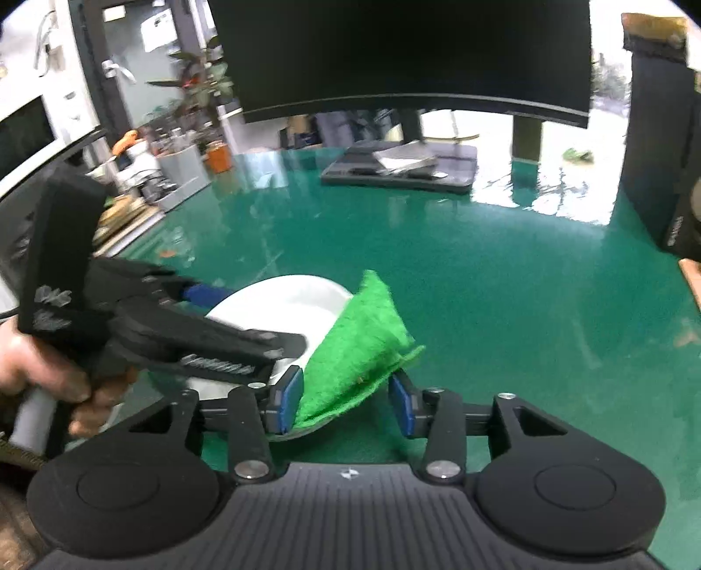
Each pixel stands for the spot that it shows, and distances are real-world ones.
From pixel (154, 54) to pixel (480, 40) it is 159.6 centimeters.
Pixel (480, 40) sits 27.1 centimeters from the camera.
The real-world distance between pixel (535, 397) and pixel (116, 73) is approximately 137.9 centimeters.
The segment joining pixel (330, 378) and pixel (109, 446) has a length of 10.7 centimeters.
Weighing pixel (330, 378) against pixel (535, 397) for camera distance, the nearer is pixel (330, 378).
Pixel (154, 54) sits 103.2 centimeters from the camera.
